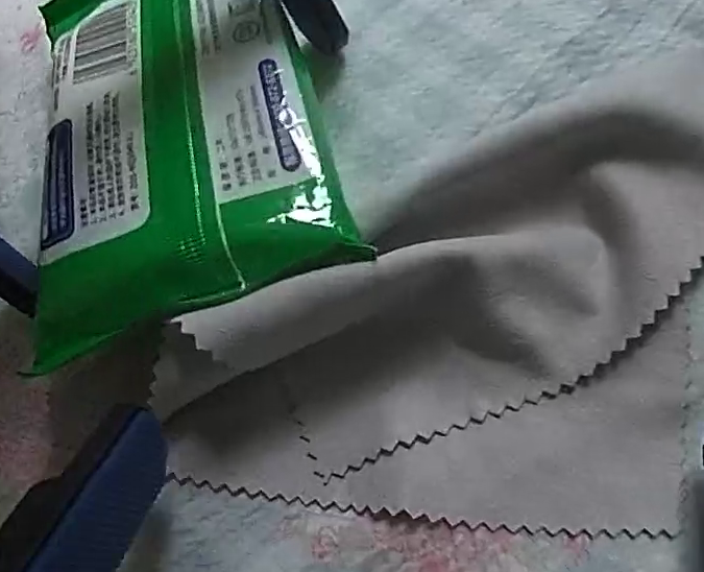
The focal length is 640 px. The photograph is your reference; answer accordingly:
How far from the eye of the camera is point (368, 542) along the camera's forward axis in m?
0.115

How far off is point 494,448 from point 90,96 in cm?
11.7

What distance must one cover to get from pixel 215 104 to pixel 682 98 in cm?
10.4

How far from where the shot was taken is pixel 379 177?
0.462ft

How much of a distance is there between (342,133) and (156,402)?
7.3 centimetres

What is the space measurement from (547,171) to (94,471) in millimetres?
103

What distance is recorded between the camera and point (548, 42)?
0.478 ft

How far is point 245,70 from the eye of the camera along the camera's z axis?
13.2cm

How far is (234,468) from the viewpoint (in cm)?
12.5

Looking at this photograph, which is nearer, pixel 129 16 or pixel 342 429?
pixel 342 429

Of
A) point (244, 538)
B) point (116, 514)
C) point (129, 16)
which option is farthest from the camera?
point (129, 16)

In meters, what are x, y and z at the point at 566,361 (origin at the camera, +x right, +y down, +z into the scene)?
(0.041, 0.015, 0.119)

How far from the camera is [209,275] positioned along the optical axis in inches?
4.52

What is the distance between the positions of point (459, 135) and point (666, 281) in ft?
0.185

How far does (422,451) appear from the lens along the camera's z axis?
0.119m

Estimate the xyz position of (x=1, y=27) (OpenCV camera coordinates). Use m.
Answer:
(-0.131, -0.089, 0.195)

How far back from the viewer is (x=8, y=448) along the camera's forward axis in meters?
0.138

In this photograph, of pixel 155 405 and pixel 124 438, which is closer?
pixel 124 438

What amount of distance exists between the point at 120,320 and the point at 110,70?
0.207 ft

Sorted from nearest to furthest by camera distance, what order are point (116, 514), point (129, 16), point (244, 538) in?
point (116, 514), point (244, 538), point (129, 16)

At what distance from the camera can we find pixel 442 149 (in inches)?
5.52

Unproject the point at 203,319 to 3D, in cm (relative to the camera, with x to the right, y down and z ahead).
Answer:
(-2.7, 0.6, 11.4)
